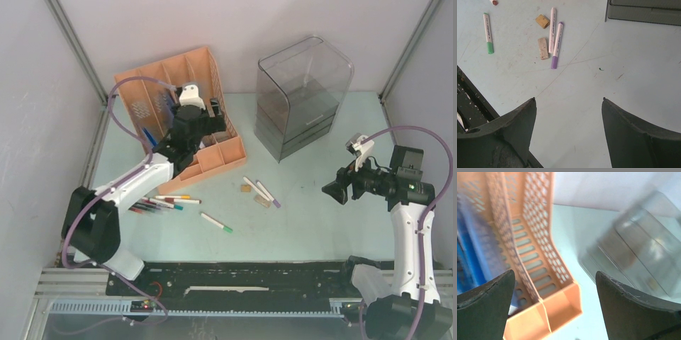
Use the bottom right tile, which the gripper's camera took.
I need the approach-axis distance from the fingertips to the peach organiser located at (537, 224). Use centimetres. Format: JSON

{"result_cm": 20.8}

What's the left-right separation from the fingertips to the peach organiser located at (537, 224)? Use centimetres. Format: JSON Use signs: + is right.

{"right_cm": -4.3}

